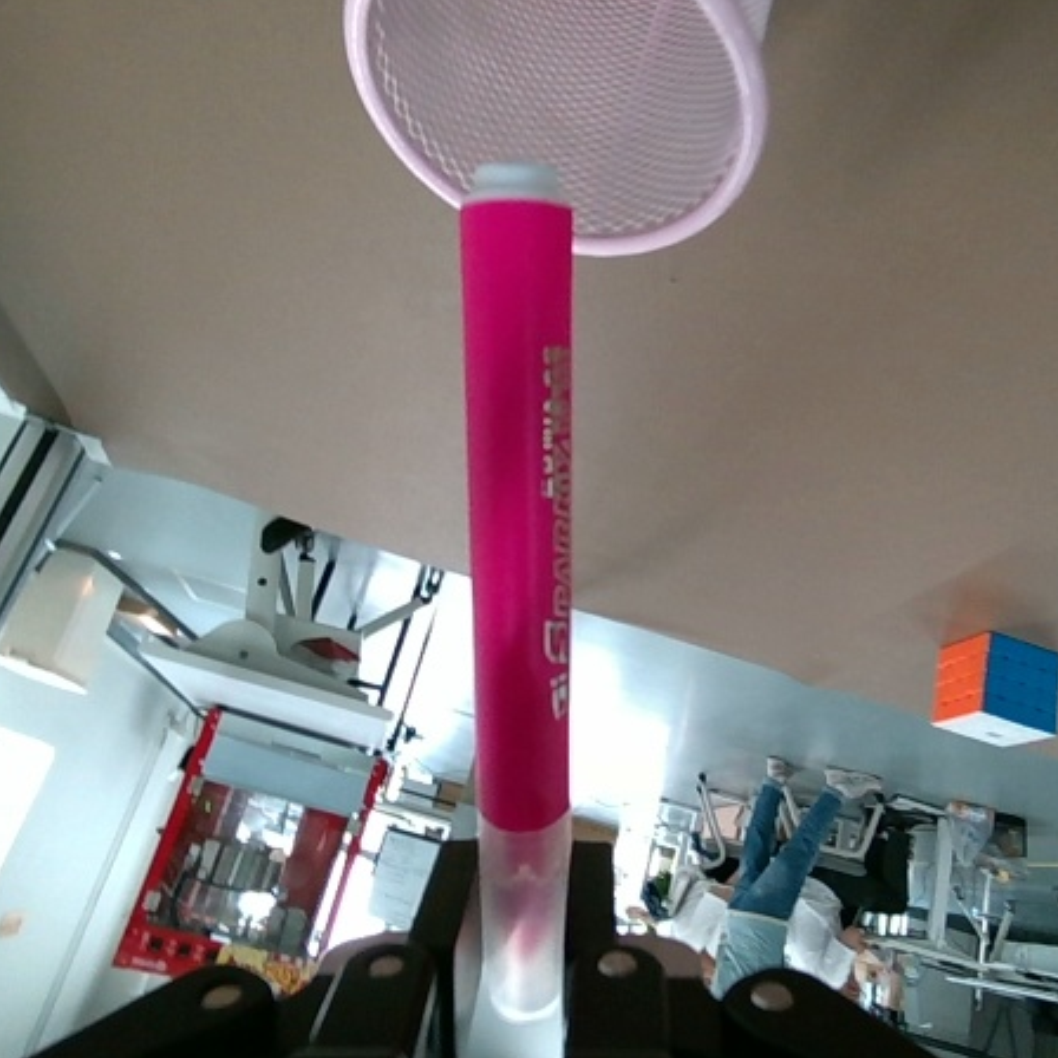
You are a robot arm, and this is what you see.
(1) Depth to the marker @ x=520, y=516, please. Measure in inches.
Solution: 4.7 inches
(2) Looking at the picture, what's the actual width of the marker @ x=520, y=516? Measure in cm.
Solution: 1.3 centimetres
